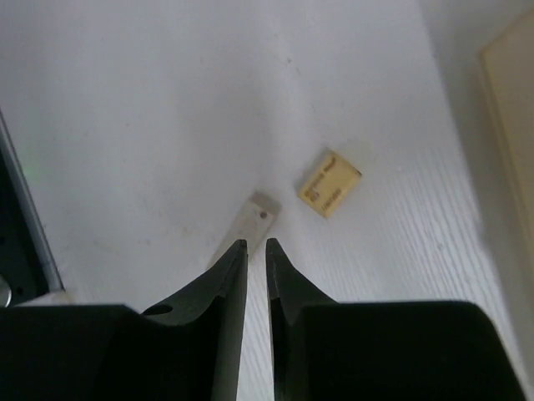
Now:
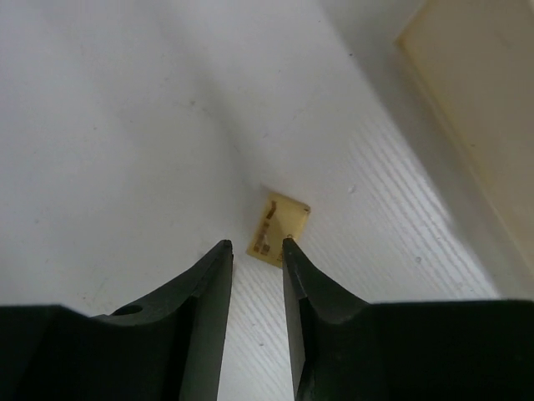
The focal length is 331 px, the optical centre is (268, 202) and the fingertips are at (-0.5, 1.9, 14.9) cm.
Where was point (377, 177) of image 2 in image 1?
[426, 166]
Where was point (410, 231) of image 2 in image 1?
[440, 219]
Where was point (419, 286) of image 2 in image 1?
[434, 272]
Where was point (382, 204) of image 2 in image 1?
[423, 189]
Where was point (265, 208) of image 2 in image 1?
[325, 162]
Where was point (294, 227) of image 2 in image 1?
[345, 183]
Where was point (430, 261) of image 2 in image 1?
[450, 251]
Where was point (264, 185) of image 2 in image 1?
[328, 144]
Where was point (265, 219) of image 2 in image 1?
[322, 171]
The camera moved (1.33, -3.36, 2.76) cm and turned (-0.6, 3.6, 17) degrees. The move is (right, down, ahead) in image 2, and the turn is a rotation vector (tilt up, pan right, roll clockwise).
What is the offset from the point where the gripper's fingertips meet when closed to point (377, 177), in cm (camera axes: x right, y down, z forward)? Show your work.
Match in image 1: (426, 166)
Lens distortion: small
Without the rotation = (426, 166) rotated by (0.6, -3.6, -17) degrees = (384, 123)
Parallax in y = 123 - 177 = -54 px
Pixels from centre = 123 - 202 = -79 px
Depth = (focal length * move down - pixels from centre * move ahead) / parallax = (331 * (-3.36) - (-79) * 2.76) / (-54) = (-1112.16 - (-218.04)) / (-54) = -894.12 / (-54) = 16.6 cm
Right of the camera = (x - centre x) * depth / focal length = (377 - 268) * 16.6 / 331 = 5.5 cm
Down from the camera = (y - centre y) * depth / focal length = (177 - 202) * 16.6 / 331 = -1.3 cm
Offset = (right, down, depth) - fingertips = (5.5, -1.3, 16.6) - (-0.5, 1.9, 14.9) = (6.0, -3.2, 1.7) cm
If I closed now, would that point be between the fingertips? no
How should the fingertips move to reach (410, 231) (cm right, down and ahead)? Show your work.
Match in image 1: (440, 219)
Lens distortion: small
Without the rotation = (440, 219) rotated by (0.6, -3.6, -17) degrees = (412, 169)
Parallax in y = 169 - 231 = -62 px
Pixels from centre = 169 - 202 = -33 px
Depth = (focal length * move down - pixels from centre * move ahead) / parallax = (331 * (-3.36) - (-33) * 2.76) / (-62) = (-1112.16 - (-91.08)) / (-62) = -1021.08 / (-62) = 16.5 cm
Right of the camera = (x - centre x) * depth / focal length = (410 - 268) * 16.5 / 331 = 7.1 cm
Down from the camera = (y - centre y) * depth / focal length = (231 - 202) * 16.5 / 331 = 1.4 cm
Offset = (right, down, depth) - fingertips = (7.1, 1.4, 16.5) - (-0.5, 1.9, 14.9) = (7.6, -0.5, 1.6) cm
If I closed now, would that point be between the fingertips? no
